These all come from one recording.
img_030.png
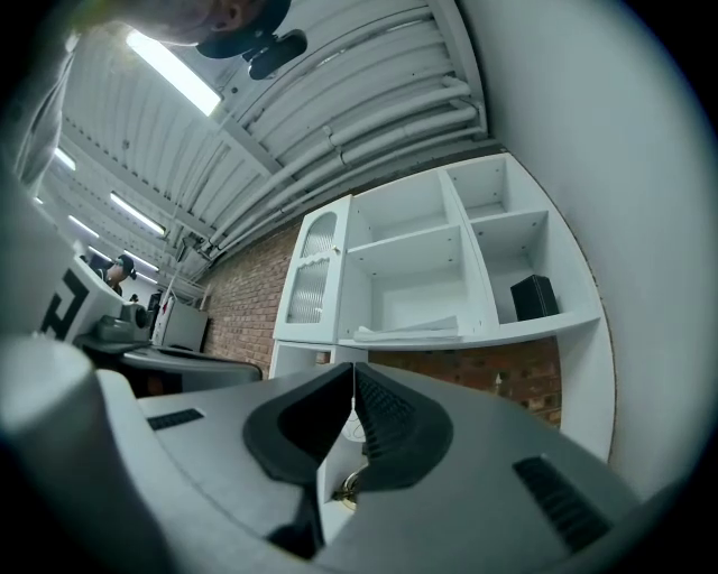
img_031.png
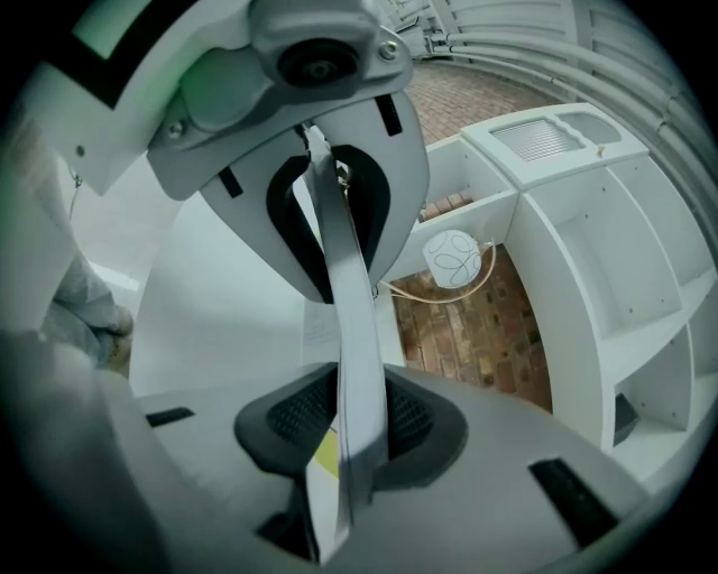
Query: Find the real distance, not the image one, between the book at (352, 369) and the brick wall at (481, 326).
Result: 57 cm
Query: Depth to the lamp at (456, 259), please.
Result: 30 cm
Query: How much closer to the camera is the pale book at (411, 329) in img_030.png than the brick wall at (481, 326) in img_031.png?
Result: 9 cm
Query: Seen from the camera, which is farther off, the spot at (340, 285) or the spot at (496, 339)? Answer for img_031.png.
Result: The spot at (496, 339)
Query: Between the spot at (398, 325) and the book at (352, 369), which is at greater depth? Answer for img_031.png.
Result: The spot at (398, 325)
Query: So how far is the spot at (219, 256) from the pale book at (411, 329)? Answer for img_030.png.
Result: 371 cm
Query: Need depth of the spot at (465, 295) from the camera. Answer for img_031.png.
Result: 52 cm
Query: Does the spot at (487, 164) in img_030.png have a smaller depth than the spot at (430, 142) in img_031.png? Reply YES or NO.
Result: YES
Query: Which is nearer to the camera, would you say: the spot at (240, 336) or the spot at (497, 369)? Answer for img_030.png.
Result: The spot at (497, 369)
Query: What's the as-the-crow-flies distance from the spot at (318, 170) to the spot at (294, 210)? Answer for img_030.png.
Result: 55 cm
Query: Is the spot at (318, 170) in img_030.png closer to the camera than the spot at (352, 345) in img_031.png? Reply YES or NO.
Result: NO
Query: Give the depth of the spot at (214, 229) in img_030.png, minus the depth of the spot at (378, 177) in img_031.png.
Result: 229 cm
